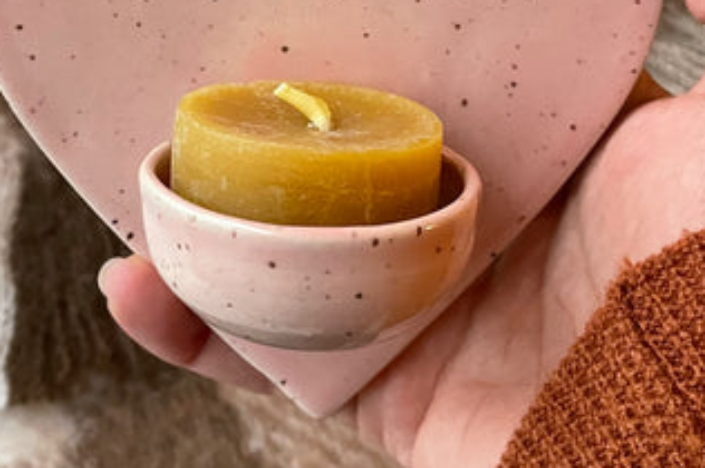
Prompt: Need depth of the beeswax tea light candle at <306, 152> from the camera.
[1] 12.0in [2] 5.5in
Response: 1

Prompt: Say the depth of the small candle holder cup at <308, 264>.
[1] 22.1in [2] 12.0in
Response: 2

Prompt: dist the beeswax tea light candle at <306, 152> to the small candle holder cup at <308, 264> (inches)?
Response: 0.6in

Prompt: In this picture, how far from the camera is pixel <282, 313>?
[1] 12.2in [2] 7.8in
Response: 1

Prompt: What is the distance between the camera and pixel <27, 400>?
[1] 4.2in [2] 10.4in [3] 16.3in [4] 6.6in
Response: 3

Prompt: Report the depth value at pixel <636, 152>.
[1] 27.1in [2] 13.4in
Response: 2

